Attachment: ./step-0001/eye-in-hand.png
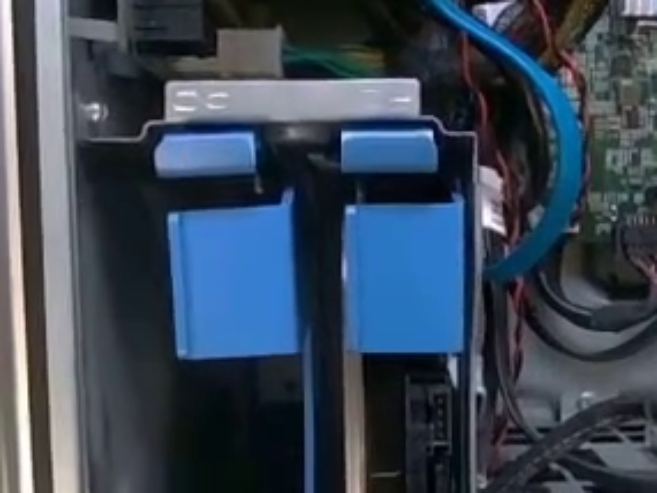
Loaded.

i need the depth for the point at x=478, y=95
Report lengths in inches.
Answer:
~8.8 inches.
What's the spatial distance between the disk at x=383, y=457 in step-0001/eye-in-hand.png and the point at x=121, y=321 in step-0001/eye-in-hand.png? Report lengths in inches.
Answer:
~2.3 inches.
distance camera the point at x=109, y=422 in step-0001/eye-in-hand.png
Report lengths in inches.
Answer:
~7.1 inches.
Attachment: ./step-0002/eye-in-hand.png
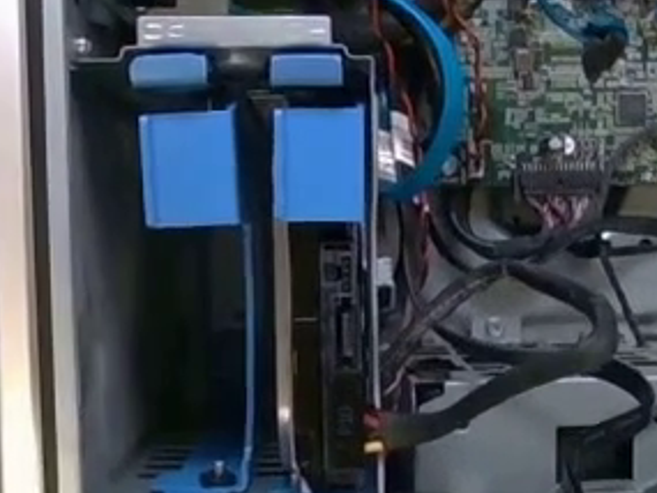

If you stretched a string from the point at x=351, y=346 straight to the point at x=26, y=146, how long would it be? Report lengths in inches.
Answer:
~8.0 inches.
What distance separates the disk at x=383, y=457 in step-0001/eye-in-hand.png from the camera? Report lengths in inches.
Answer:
~6.6 inches.
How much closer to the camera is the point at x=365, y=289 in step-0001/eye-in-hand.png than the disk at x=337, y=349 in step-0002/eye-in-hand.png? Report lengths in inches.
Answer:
2.4 inches.
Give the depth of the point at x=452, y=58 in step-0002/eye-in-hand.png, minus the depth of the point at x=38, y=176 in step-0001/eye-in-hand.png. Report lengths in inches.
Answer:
3.7 inches.
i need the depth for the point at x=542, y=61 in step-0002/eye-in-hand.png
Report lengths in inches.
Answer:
~13.8 inches.
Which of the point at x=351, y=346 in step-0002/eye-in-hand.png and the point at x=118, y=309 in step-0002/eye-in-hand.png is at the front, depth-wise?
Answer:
The point at x=351, y=346 in step-0002/eye-in-hand.png.
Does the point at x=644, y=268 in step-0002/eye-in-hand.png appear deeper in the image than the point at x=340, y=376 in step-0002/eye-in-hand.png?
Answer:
Yes.
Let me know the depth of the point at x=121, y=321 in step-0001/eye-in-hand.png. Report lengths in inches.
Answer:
~7.2 inches.
